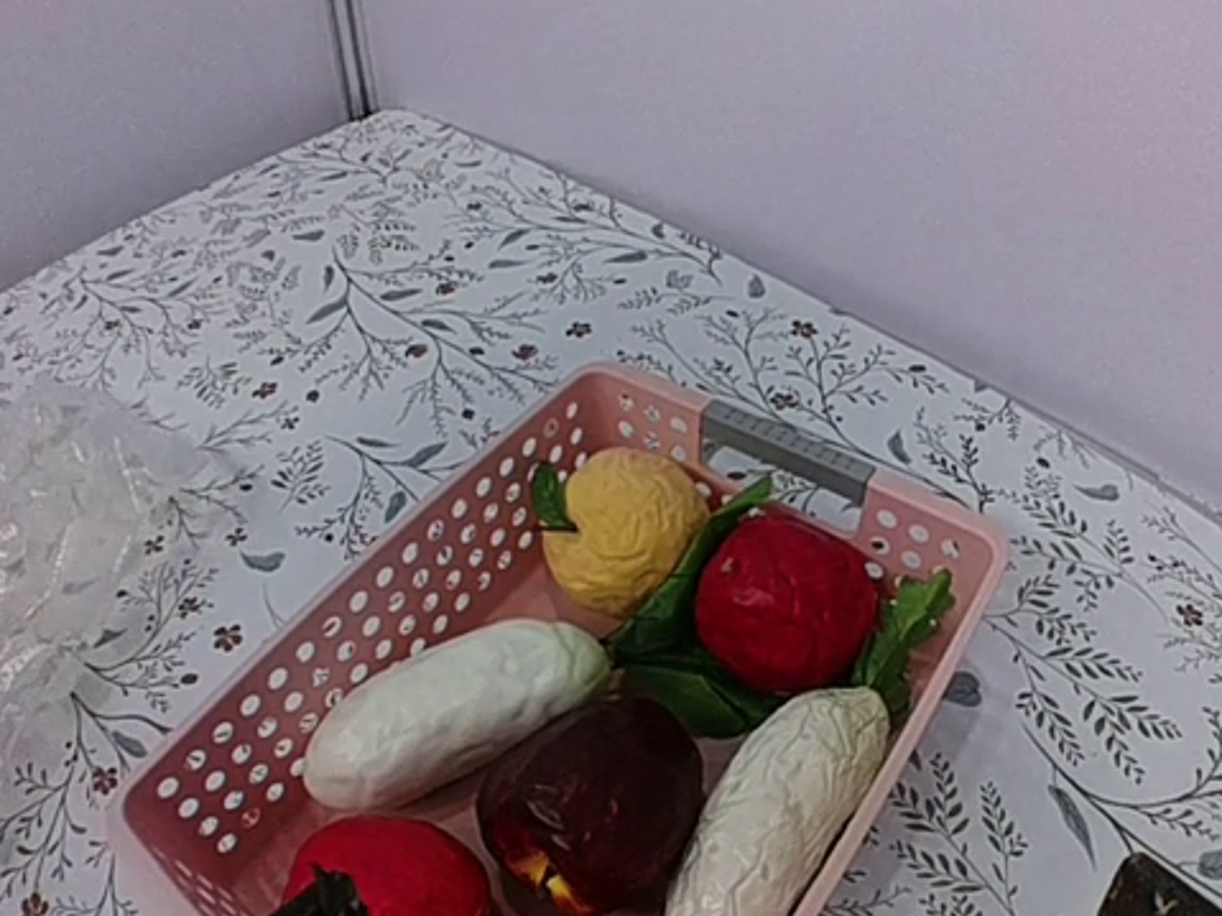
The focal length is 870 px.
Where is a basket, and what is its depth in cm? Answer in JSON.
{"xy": [218, 812], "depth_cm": 27.3}
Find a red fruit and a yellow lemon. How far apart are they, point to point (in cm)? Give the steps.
Red fruit: pixel (784, 595), depth ≈ 32.7 cm
Yellow lemon: pixel (636, 509), depth ≈ 34.7 cm
Gap across the image ≈ 6.6 cm
Depth gap = 34.7 - 32.7 = 2.0 cm
Total distance = sqrt(gap across the image^2 + depth gap^2) = sqrt(6.6^2 + 2.0^2) = 6.9 cm
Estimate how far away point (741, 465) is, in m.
0.45
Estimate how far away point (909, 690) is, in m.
0.35
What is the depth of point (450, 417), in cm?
49.3
